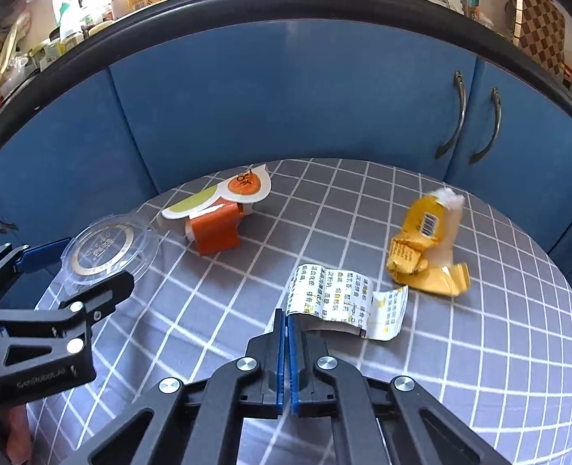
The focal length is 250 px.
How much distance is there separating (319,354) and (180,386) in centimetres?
4.9

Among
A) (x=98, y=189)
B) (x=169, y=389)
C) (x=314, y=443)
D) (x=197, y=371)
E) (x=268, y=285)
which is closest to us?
(x=169, y=389)

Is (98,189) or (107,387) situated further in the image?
(98,189)

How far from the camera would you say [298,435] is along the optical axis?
9.0cm

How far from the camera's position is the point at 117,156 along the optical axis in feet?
0.72

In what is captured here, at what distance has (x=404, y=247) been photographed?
0.15 meters

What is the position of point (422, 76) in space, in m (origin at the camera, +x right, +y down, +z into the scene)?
(0.135, -0.159, 0.183)

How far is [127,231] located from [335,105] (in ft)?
0.70

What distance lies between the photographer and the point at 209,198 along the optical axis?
0.493 ft

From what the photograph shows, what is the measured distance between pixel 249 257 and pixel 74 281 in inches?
5.17

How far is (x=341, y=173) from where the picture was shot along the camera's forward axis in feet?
0.72

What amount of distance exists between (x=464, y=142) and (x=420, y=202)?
0.604ft

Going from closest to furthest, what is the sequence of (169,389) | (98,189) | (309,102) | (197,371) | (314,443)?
(169,389), (314,443), (197,371), (309,102), (98,189)

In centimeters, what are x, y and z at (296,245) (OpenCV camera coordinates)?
(0.7, 0.9, 16.9)

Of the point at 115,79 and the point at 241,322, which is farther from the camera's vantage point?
the point at 115,79

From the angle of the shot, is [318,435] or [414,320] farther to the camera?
[414,320]

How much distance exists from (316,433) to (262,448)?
0.092 feet

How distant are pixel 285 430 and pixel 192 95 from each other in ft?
0.85

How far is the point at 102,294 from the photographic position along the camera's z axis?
0.10m

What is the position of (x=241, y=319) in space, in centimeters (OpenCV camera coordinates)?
(-2.6, 5.0, 13.5)

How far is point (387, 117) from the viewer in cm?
22.0

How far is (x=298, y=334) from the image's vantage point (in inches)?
3.62

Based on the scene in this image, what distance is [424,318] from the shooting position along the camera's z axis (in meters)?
0.13
